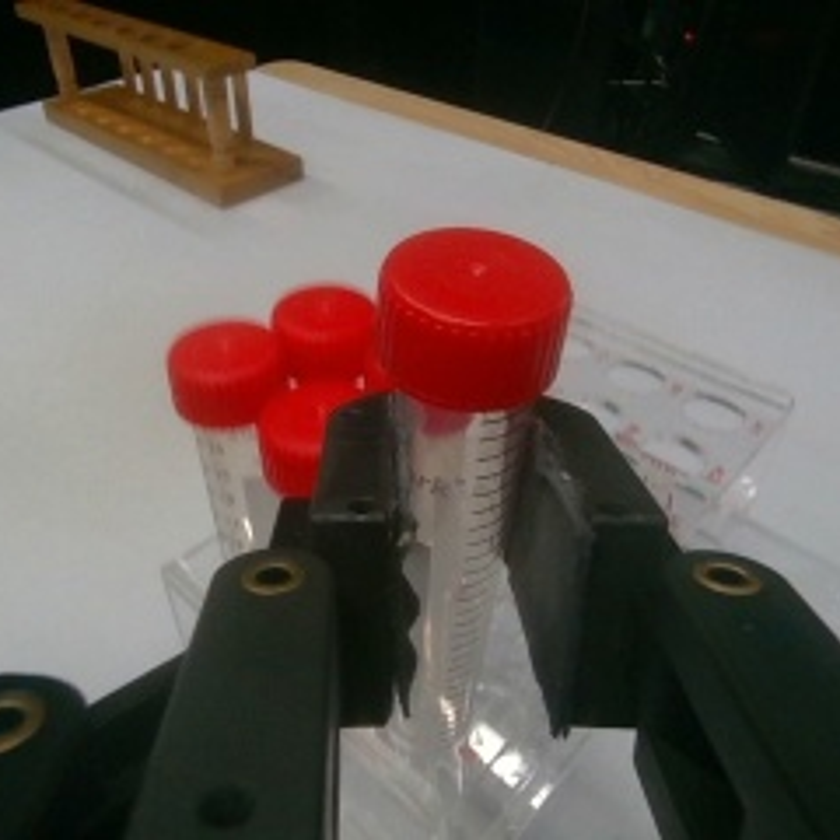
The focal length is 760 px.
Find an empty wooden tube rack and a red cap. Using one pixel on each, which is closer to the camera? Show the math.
Empty wooden tube rack: at (152, 92), depth ≈ 58.7 cm
Red cap: at (474, 316), depth ≈ 7.3 cm
Depths: 7.3 < 58.7
Answer: red cap
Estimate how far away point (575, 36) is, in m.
1.481
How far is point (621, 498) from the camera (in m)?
0.076
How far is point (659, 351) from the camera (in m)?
0.228
